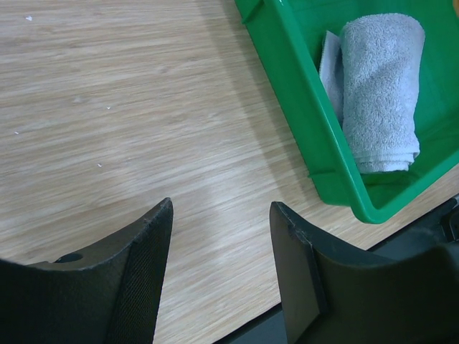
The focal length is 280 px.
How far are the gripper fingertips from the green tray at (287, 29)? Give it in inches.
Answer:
5.4in
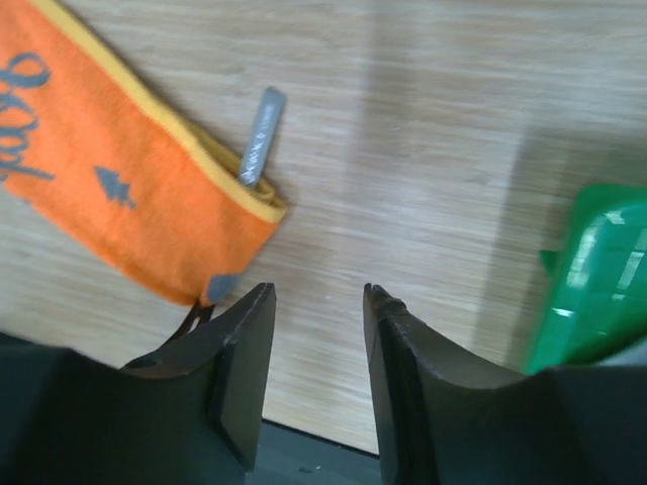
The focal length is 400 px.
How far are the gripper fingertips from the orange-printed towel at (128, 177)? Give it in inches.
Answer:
7.0in
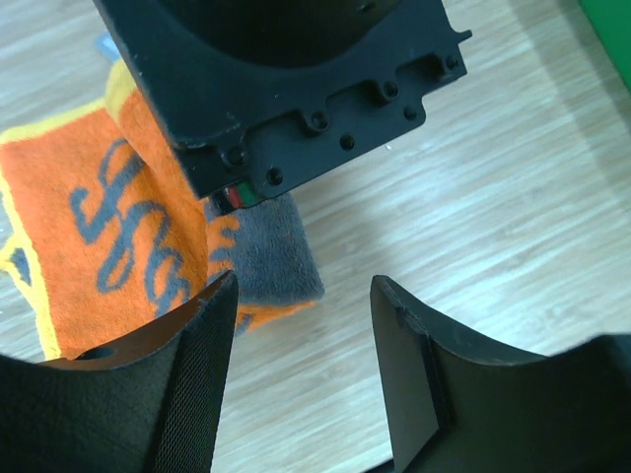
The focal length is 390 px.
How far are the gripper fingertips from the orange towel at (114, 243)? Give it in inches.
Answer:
4.0in
